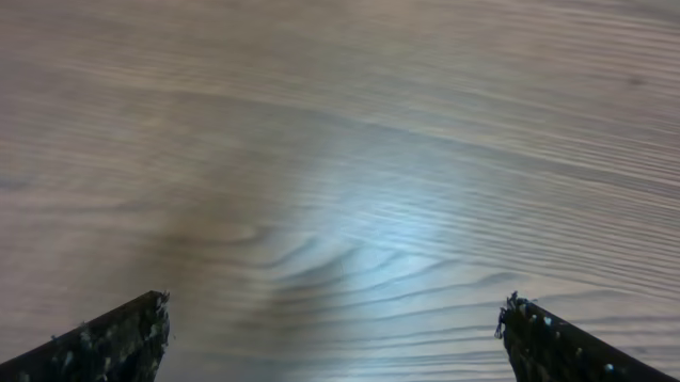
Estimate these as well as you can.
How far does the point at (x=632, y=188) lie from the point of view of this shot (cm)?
28 centimeters
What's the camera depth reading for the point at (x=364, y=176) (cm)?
25 centimeters
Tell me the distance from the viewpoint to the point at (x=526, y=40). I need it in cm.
29 centimeters
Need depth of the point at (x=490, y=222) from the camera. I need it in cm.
25 centimeters
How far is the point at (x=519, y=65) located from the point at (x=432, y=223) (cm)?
15 centimeters
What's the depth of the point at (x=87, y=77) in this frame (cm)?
24 centimeters
